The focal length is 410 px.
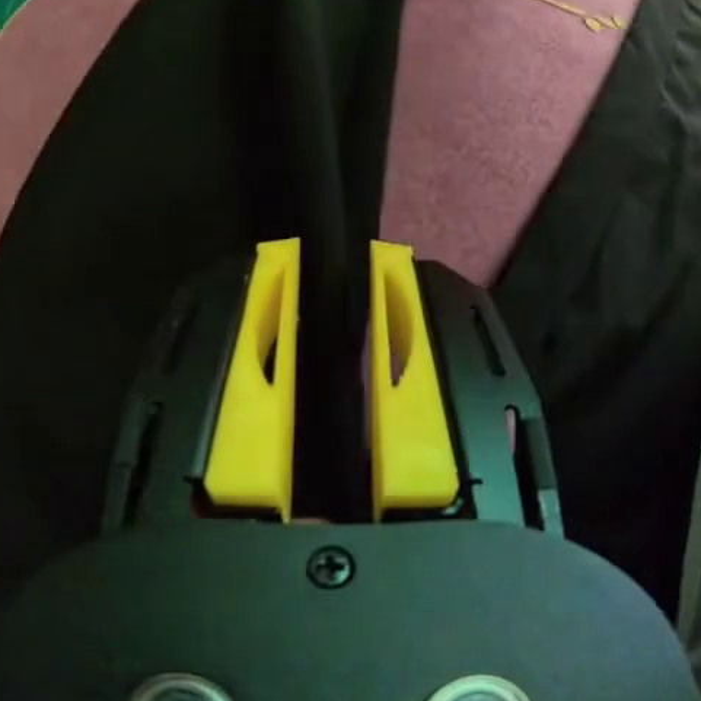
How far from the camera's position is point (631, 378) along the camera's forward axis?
0.630 ft

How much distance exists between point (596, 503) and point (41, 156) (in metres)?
0.377

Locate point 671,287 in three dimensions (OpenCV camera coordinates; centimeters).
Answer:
(18.4, -2.5, 19.4)

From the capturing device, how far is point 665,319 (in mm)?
193

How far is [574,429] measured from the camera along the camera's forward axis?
0.189 metres

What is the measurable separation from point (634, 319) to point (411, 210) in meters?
0.135

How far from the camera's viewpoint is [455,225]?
0.650ft

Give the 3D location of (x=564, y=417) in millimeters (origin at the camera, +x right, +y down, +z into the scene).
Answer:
(104, 37, 188)

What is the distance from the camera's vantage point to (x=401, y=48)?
197 mm

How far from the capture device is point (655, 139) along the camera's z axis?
0.199 metres

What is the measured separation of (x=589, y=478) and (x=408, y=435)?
170 mm

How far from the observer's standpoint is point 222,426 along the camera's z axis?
0.076m

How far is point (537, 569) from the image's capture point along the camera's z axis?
0.054 metres

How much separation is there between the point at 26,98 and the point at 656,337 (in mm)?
423

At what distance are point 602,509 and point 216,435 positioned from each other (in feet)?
0.696

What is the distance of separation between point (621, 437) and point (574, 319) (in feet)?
0.230

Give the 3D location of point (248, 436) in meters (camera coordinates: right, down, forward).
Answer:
(-0.018, 0.016, 0.075)

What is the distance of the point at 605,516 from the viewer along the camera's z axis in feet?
0.641
